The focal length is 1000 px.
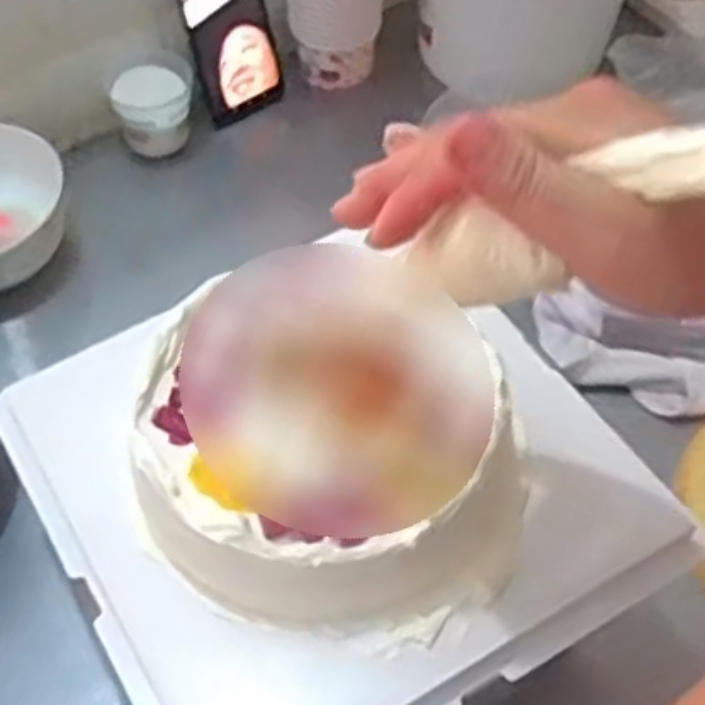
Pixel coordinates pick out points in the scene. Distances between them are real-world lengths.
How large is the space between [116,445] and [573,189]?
1.055 feet

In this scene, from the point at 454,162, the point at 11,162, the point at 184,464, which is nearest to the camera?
the point at 454,162

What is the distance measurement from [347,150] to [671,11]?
1.128 ft

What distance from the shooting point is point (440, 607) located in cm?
48.0

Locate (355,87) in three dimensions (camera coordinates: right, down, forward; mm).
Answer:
(2, -245, 942)

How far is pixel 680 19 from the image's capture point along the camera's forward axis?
99.4cm

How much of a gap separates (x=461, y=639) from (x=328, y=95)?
605 millimetres

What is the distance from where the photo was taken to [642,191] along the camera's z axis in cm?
30.1

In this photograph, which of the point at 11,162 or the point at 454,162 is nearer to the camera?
the point at 454,162

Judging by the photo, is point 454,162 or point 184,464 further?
point 184,464

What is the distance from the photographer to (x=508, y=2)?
98.3 cm

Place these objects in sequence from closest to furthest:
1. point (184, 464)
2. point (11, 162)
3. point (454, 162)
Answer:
point (454, 162), point (184, 464), point (11, 162)

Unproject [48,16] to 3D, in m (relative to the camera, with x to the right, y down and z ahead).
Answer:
(-0.249, -0.275, 0.817)

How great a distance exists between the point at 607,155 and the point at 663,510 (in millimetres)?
267

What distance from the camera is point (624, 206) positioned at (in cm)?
30.5

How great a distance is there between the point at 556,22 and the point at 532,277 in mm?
736

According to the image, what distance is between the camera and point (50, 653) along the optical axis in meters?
0.68

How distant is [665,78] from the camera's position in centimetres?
87.0

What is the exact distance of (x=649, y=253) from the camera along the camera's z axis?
307mm

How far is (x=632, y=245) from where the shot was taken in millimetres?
307

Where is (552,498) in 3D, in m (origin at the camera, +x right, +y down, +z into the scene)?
(0.102, 0.075, 0.519)

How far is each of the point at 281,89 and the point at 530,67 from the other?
0.26 meters
